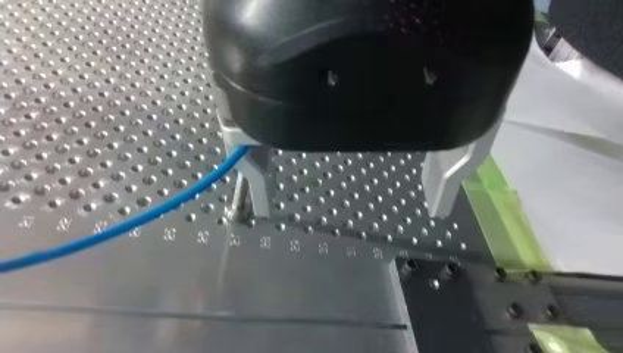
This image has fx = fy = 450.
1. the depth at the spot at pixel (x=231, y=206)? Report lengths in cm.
Around 31 centimeters.
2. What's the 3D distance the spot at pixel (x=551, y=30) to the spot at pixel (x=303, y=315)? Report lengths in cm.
About 81 centimeters apart.
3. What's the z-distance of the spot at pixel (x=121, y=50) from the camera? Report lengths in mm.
The spot at pixel (x=121, y=50) sits about 407 millimeters away.
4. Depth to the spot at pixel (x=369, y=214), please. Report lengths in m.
I'd say 0.34 meters.
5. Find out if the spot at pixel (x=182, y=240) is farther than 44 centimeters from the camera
no
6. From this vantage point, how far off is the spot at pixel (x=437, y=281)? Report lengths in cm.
Estimated at 30 centimeters.
